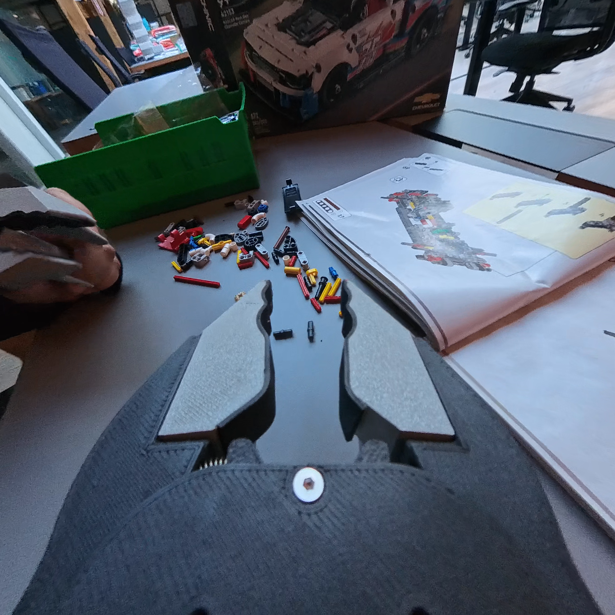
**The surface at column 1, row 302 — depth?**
It's about 10.4 in away.

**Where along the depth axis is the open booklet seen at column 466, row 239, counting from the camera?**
The camera is 9.0 in from the open booklet seen at column 466, row 239.

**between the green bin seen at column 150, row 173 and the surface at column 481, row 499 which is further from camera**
The more distant is the green bin seen at column 150, row 173.

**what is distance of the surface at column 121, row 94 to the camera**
About 38.3 in.

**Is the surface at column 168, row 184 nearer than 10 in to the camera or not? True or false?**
False.

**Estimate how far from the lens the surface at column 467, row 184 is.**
Somewhere near 11.2 in.

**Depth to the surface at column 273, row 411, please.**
3.0 in from the camera.

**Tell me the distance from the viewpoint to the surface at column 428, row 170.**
About 12.8 in.

